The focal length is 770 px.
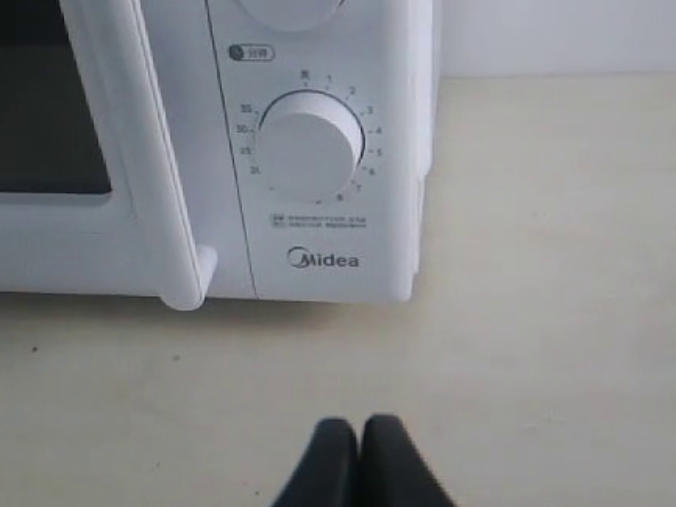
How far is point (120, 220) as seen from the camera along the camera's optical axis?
365 millimetres

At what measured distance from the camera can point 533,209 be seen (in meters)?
0.497

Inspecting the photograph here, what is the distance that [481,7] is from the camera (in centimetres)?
64.8

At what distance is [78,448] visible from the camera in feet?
1.158

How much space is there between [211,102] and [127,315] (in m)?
0.150

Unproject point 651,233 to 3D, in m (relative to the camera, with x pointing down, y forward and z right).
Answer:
(-0.012, 0.466, 0.191)

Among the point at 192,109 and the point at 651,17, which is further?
the point at 651,17

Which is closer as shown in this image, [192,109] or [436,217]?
[192,109]

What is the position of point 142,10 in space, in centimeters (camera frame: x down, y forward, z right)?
(-10.1, 32.5, -8.0)

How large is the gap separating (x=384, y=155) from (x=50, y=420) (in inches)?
7.87

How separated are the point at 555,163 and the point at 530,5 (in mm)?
172

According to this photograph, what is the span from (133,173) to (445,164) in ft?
0.930

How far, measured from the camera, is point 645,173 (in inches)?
20.66

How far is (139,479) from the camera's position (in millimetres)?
335

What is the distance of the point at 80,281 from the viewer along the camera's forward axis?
399 millimetres

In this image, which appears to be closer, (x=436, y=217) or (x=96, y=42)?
(x=96, y=42)

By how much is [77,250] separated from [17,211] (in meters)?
0.032

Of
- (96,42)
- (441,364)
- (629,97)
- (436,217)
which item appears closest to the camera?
(96,42)

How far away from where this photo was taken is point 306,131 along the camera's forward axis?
1.056 feet

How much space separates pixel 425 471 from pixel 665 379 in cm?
30.5

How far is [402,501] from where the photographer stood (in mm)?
89

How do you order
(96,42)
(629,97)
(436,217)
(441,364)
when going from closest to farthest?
1. (96,42)
2. (441,364)
3. (436,217)
4. (629,97)

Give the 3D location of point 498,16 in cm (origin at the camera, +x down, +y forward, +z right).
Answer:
(-20.0, 65.0, 13.6)
